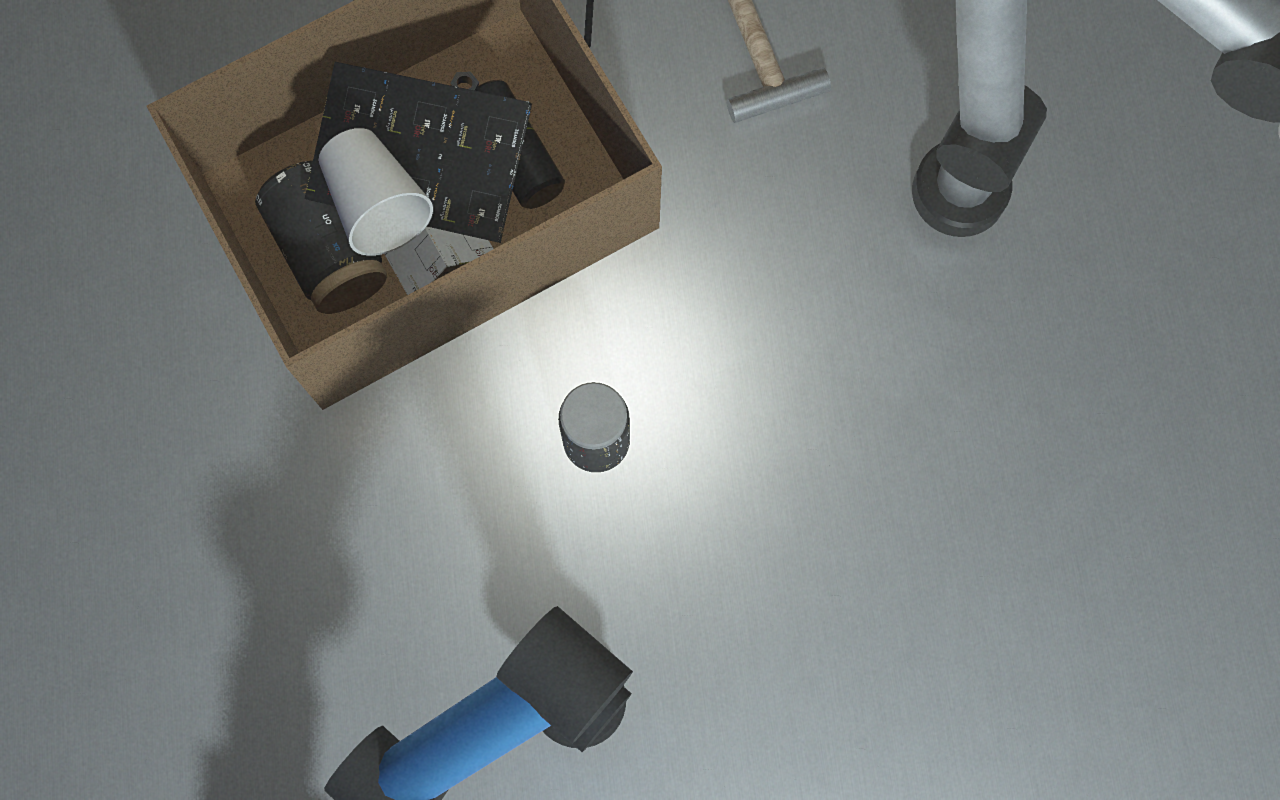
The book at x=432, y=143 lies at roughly 1.5 m from the camera.
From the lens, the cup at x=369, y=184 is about 1.4 m away.
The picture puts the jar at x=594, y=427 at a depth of 1.5 m.
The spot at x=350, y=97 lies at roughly 1.5 m from the camera.
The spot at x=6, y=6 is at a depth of 1.7 m.
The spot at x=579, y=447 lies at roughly 1.5 m from the camera.
